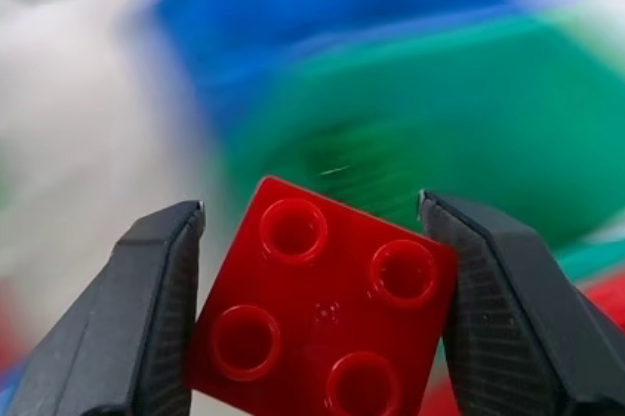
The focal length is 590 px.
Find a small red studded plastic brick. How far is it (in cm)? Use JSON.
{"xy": [325, 324], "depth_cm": 8.1}
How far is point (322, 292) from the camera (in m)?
0.082
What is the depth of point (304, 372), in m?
0.079
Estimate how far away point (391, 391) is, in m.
0.077
